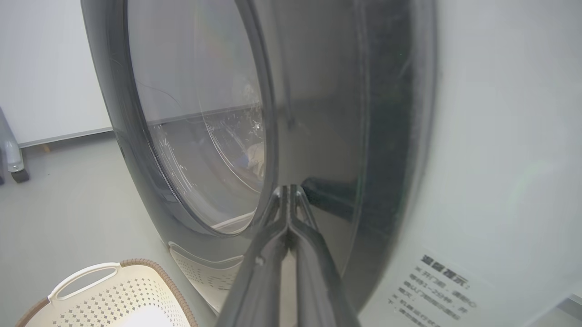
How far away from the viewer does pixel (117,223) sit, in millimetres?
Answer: 663 millimetres.
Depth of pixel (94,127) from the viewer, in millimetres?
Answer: 1086 millimetres.
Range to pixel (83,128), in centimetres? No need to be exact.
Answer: 105 centimetres.
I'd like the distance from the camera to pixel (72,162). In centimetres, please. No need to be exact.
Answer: 86 centimetres.
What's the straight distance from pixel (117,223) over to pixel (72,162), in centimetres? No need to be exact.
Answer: 43 centimetres.
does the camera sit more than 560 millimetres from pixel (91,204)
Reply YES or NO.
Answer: YES.
